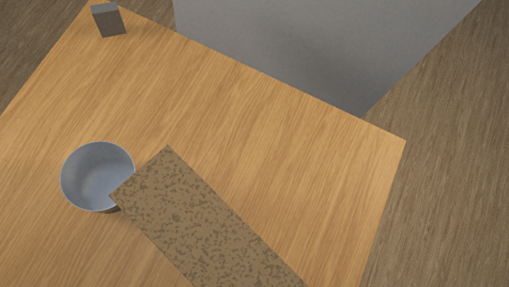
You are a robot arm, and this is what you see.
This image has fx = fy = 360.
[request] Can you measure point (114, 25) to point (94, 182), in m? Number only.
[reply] 0.244
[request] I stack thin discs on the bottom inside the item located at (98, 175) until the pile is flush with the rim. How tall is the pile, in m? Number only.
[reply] 0.056
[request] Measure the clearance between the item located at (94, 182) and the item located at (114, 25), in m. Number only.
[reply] 0.197
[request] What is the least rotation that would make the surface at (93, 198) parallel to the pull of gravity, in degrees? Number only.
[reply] 90
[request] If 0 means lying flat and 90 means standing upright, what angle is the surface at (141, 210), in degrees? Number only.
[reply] 0
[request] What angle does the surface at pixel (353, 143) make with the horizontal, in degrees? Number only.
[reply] 0
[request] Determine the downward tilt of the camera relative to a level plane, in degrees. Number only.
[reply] 69
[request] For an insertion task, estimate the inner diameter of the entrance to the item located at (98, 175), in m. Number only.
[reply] 0.089
